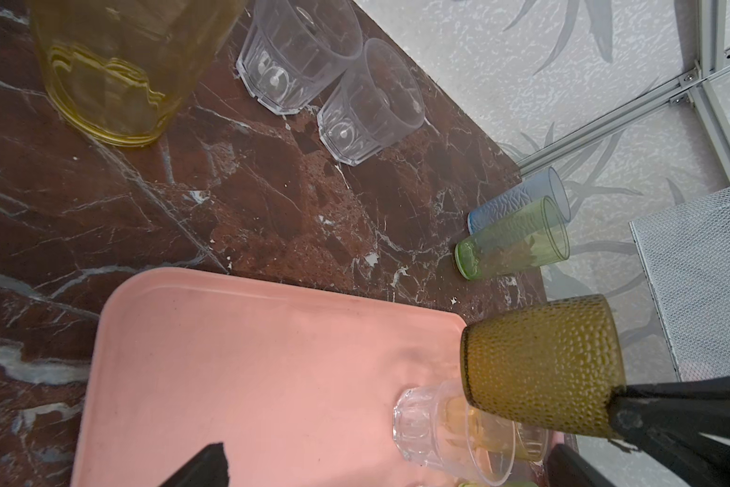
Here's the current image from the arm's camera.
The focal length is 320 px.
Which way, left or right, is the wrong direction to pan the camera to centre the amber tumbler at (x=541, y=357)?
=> Left.
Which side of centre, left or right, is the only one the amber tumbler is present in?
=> Right.
